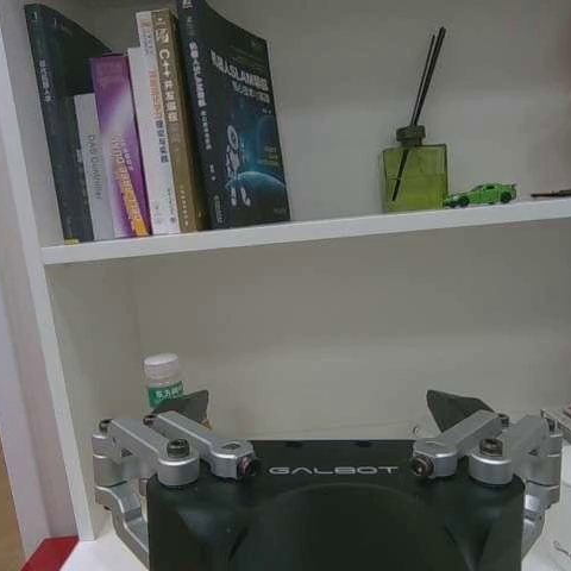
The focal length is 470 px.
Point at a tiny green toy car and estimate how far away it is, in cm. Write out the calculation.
Position in the image: (481, 195)
Edges: (447, 198), (517, 191)
Size in the image = √((517 − 447)² + (198 − 191)²) = 70 px
True size ≈ 7.3 cm
Distance = focal length × true size / size in the image = 470 × 7.3 / 70 = 49.0 cm
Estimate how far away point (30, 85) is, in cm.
49.2
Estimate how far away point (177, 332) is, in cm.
74.2
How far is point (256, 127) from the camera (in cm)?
61.9
